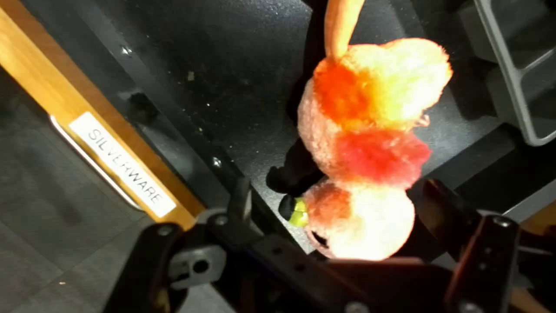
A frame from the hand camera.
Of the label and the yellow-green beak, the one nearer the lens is the label.
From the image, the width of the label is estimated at 0.5 inches.
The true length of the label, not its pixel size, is 2.8 inches.
